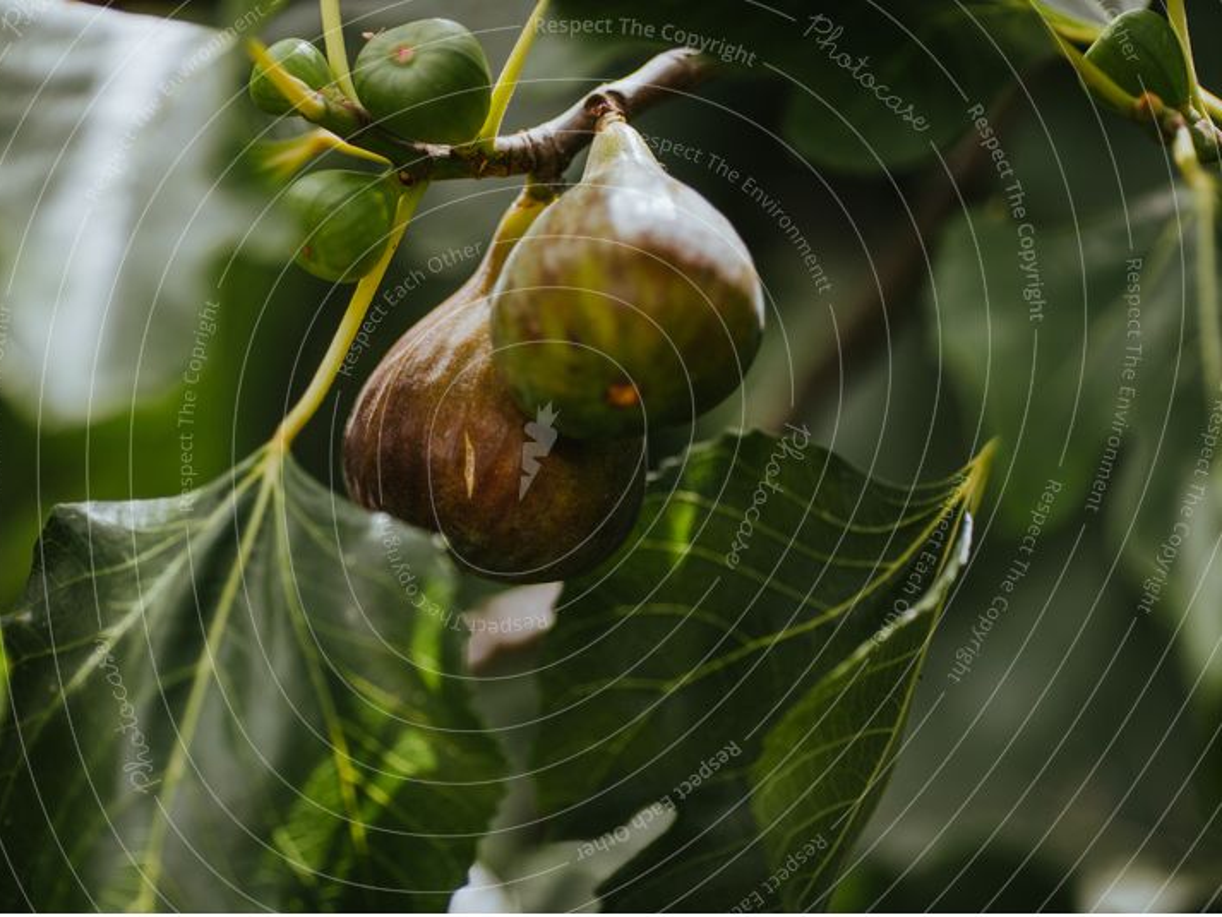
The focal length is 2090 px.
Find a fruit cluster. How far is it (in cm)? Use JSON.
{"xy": [530, 324], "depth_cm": 29.6}
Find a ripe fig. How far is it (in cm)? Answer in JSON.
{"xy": [485, 451], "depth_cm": 31.7}
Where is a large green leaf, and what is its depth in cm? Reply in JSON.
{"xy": [225, 713], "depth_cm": 39.8}
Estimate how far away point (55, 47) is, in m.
0.41
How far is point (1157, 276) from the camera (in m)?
0.41
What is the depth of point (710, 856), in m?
0.41
